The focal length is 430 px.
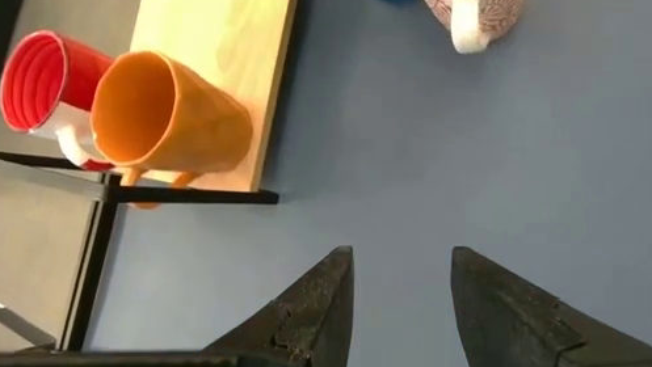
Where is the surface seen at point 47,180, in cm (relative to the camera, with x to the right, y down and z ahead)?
(-17.6, -0.2, 28.6)

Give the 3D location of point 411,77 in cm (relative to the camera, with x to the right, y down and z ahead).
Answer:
(7.4, -9.1, 36.4)

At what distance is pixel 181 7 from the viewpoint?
455mm

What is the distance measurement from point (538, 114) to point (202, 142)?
0.849 feet

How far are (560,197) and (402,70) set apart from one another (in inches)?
6.61

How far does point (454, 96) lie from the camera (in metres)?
0.344

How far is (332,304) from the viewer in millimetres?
74

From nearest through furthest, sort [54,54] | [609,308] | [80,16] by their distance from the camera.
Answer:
[609,308] < [54,54] < [80,16]

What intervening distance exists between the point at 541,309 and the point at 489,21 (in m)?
0.263

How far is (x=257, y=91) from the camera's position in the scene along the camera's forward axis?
1.301 feet

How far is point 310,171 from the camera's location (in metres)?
0.401

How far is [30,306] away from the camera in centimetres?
206.3

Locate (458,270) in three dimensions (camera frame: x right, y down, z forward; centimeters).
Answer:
(3.1, 2.0, 9.6)

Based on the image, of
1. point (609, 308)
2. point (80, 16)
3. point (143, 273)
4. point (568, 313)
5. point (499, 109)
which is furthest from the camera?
point (80, 16)

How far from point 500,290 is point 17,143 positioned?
8.541ft

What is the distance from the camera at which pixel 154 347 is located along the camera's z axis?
0.464 meters

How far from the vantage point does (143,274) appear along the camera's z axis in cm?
48.4

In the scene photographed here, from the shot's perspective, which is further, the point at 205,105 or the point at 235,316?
the point at 235,316

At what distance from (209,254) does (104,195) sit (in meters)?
0.189

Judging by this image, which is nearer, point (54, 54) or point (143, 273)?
point (54, 54)

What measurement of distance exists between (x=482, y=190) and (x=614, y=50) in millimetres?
140

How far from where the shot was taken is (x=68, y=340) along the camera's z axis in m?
0.506

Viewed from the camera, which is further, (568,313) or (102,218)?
(102,218)
